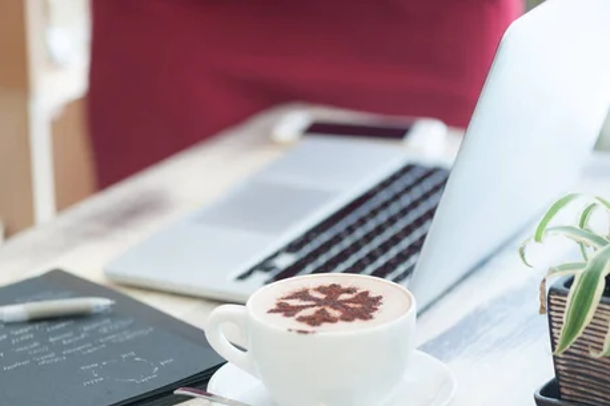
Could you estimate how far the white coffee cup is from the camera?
1017 millimeters.
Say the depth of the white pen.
1223 millimeters.
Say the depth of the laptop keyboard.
1390 millimeters.
